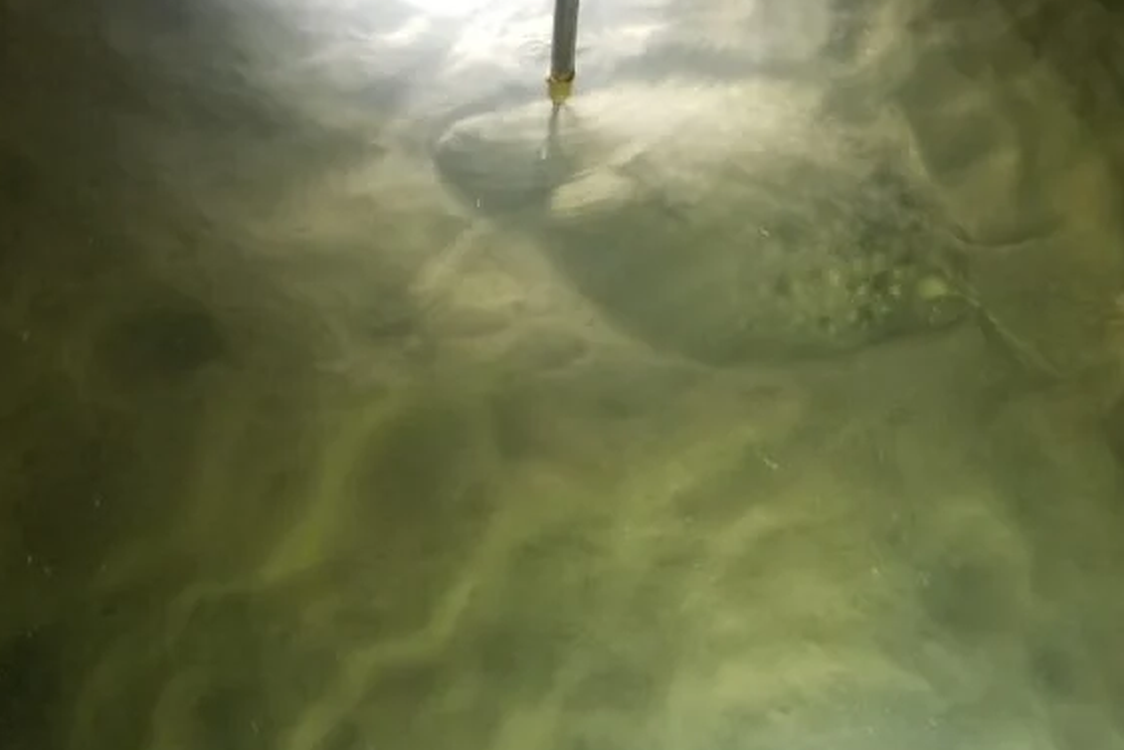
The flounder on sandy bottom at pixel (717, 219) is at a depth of 179.1 cm.
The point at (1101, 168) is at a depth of 185.7 cm.
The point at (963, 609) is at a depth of 163.2 cm.
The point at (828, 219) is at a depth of 180.3 cm.
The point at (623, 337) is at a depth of 172.4 cm.
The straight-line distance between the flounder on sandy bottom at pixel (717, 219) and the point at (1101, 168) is 31.2 cm.
